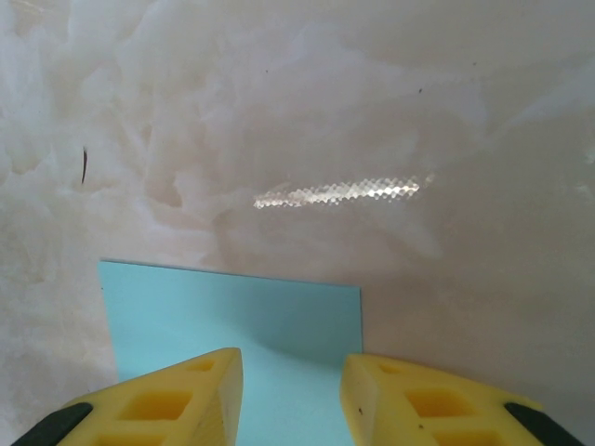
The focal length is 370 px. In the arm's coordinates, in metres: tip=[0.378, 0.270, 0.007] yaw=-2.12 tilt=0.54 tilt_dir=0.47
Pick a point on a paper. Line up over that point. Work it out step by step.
Paper: pixel (296, 330)
Going straight down, the gripper lands at: (306, 358)
Gap right in the image ≈ -0.003 m
Gap up in the image ≈ 0.007 m
Image right, in the arm's axes = (cos(yaw), sin(yaw)) = (cos(-2.12), sin(-2.12)) = (-0.522, -0.853)
Image up, in the arm's axes = (-sin(yaw), cos(yaw)) = (0.853, -0.522)
Move = gap right × image right + gap up × image up = -0.003 × (-0.522, -0.853) + 0.007 × (0.853, -0.522) = (0.008, -0.001) m
Target = tip + move = (0.378, 0.270) + (0.008, -0.001) = (0.386, 0.269) m
Distance to move = √(0.008² + (-0.001)²) = 0.008 m
Already lined up (within 0.02 m)? 0.008 < 0.02, so yes
